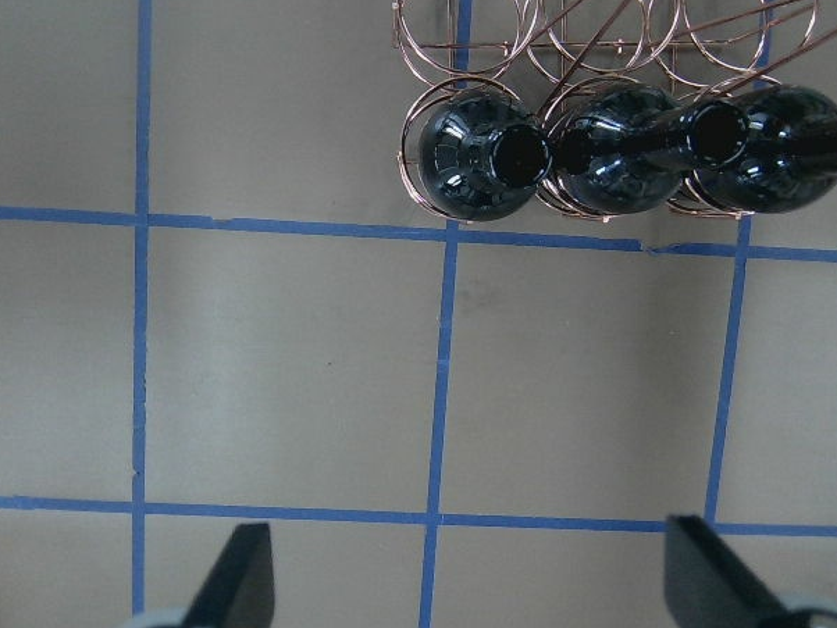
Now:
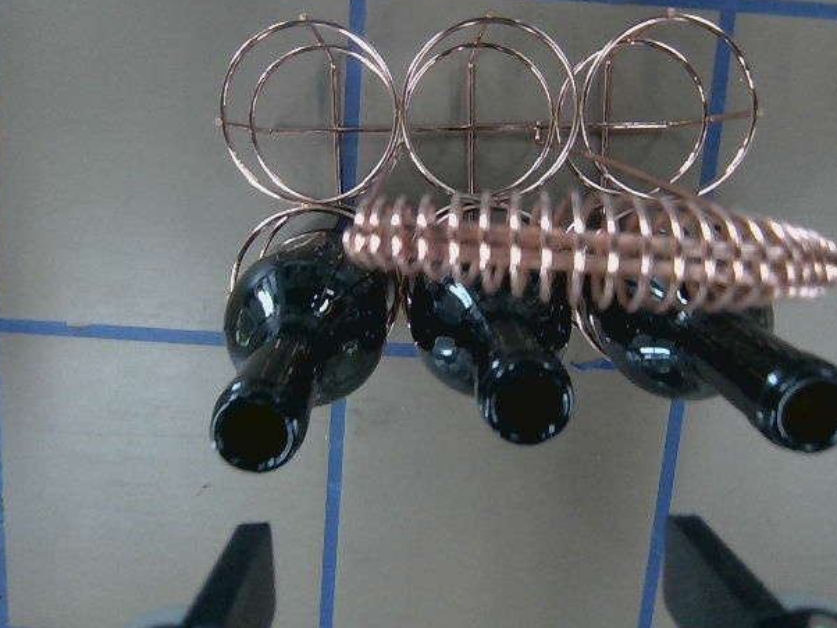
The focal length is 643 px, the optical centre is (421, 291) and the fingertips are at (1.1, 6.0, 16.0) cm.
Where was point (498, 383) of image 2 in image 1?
[696, 125]
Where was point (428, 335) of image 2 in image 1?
[584, 160]
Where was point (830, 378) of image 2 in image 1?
out of view
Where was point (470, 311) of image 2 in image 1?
[623, 129]
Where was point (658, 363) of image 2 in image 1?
[761, 178]
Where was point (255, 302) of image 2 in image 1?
[446, 136]
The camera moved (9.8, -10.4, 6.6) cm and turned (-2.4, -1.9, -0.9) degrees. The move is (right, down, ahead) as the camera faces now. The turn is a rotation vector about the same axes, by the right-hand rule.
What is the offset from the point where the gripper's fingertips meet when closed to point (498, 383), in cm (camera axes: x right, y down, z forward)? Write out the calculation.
In image 1: (696, 125)
Lens distortion: small
With the camera's turn undone = (696, 125) rotated by (2.4, 1.9, 0.9) degrees = (728, 98)
Disparity in y = 98 - 383 = -285 px
Pixels from centre = 98 - 291 = -193 px
Depth = (focal length * move down - pixels from centre * move ahead) / disparity = (643 * (-10.4) - (-193) * 6.6) / (-285) = (-6687.2 - (-1273.8)) / (-285) = -5413.4 / (-285) = 19.0 cm
Right of the camera = (x - centre x) * depth / focal length = (498 - 421) * 19.0 / 643 = 2.3 cm
Down from the camera = (y - centre y) * depth / focal length = (383 - 291) * 19.0 / 643 = 2.7 cm
Offset = (right, down, depth) - fingertips = (2.3, 2.7, 19.0) - (1.1, 6.0, 16.0) = (1.2, -3.3, 3.0) cm
If I closed now, would that point be between the fingertips? no
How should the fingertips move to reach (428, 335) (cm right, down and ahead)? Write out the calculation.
In image 1: (584, 160)
Lens distortion: small
With the camera's turn undone = (584, 160) rotated by (2.4, 1.9, 0.9) degrees = (611, 133)
Disparity in y = 133 - 335 = -202 px
Pixels from centre = 133 - 291 = -158 px
Depth = (focal length * move down - pixels from centre * move ahead) / disparity = (643 * (-10.4) - (-158) * 6.6) / (-202) = (-6687.2 - (-1042.8)) / (-202) = -5644.4 / (-202) = 27.9 cm
Right of the camera = (x - centre x) * depth / focal length = (428 - 421) * 27.9 / 643 = 0.3 cm
Down from the camera = (y - centre y) * depth / focal length = (335 - 291) * 27.9 / 643 = 1.9 cm
Offset = (right, down, depth) - fingertips = (0.3, 1.9, 27.9) - (1.1, 6.0, 16.0) = (-0.8, -4.1, 11.9) cm
If I closed now, would that point be between the fingertips? no
